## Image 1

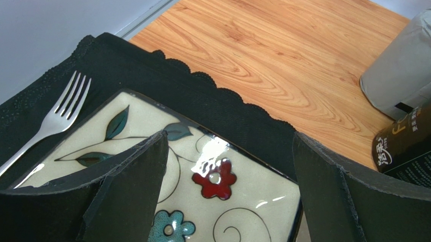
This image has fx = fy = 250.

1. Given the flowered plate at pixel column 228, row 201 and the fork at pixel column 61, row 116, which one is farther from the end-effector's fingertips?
fork
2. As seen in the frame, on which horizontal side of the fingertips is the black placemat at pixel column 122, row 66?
left
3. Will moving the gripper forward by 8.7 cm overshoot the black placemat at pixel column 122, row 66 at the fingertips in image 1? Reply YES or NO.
NO
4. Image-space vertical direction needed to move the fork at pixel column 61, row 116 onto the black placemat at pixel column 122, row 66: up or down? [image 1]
up
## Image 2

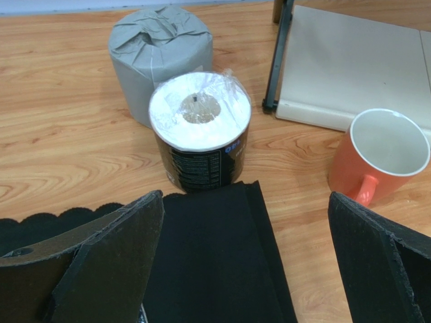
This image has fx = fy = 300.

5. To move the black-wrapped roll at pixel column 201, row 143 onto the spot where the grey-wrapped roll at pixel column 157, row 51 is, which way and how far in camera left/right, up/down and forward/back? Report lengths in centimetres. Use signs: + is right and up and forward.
(-5.4, 10.1, 4.3)
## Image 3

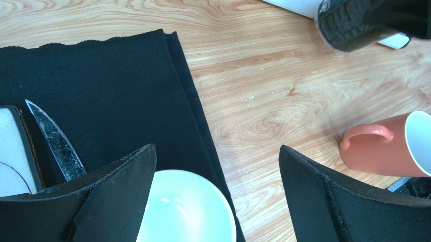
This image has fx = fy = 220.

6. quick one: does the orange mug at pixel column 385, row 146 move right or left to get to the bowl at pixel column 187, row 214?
left
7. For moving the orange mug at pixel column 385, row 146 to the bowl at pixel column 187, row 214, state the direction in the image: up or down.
down
